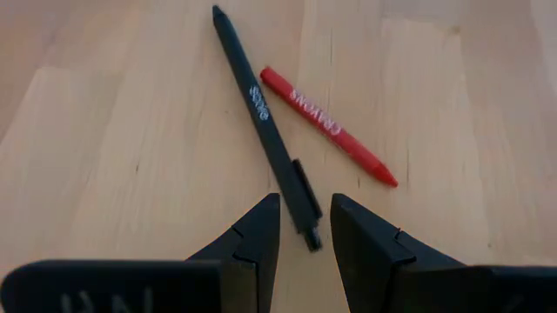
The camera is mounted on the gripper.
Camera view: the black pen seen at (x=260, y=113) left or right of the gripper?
Left, that's it.
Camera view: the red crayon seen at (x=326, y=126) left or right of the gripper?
Right, that's it.
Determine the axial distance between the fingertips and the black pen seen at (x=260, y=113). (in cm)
Approx. 4.2 centimetres.
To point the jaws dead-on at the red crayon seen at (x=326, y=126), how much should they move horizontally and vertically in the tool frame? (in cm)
You'd move 1.3 centimetres right and 2.3 centimetres up.
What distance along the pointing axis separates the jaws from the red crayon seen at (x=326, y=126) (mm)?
Still 41 millimetres.
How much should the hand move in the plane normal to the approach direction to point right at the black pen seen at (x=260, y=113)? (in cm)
You'd move 2.0 centimetres left and 2.9 centimetres up.
